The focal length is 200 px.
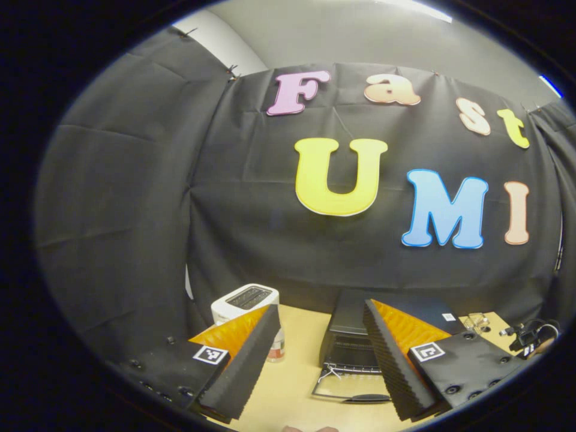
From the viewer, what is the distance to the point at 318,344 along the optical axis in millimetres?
307

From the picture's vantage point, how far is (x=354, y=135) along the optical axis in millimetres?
410

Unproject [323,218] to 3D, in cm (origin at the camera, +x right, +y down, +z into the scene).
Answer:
(7.6, 0.7, 41.1)

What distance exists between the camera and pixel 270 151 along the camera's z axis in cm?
47.3

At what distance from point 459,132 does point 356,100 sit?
1.003 feet

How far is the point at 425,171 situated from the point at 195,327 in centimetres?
85.7

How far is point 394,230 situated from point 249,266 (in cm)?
37.4

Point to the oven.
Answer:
[352, 348]

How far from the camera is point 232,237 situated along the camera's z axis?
50.0 cm

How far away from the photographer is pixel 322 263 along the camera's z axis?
1.375ft

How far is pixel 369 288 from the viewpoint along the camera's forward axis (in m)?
0.384

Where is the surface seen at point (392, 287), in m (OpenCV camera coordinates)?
(0.235, 0.189, 0.364)

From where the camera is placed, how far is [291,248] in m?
0.443

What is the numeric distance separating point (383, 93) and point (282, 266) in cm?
60.2

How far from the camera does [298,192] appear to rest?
1.413 ft

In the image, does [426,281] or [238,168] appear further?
[238,168]

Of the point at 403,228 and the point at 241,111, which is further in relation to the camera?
the point at 241,111
